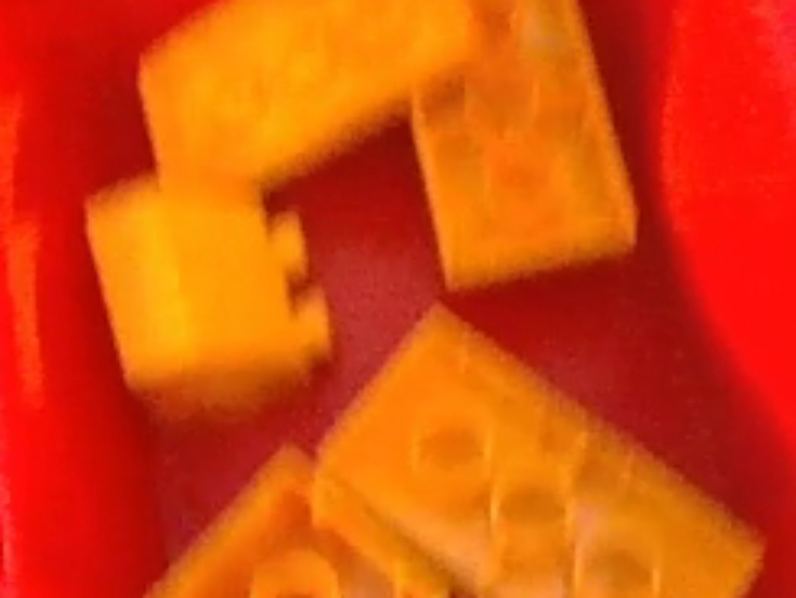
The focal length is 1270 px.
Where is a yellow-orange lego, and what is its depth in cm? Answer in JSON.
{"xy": [303, 56], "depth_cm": 22.4}
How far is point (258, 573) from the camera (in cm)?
18.4
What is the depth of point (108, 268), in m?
0.210
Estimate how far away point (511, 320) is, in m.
0.229
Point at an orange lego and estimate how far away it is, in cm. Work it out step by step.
Position in the image: (521, 154)
Edge pixels: (414, 121), (600, 77)
Size in pixels = sqrt((600 - 414)^2 + (121 - 77)^2) = 191 px
Real size ≈ 3.2 cm
Distance = focal length * real size / size in pixels = 1270 * 3.2 / 191 = 21.3 cm
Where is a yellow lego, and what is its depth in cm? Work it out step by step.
Position in the image: (550, 518)
Edge pixels: (474, 597), (604, 426)
Size in pixels = sqrt((604 - 474)^2 + (597 - 426)^2) = 215 px
Real size ≈ 3.4 cm
Distance = focal length * real size / size in pixels = 1270 * 3.4 / 215 = 20.1 cm
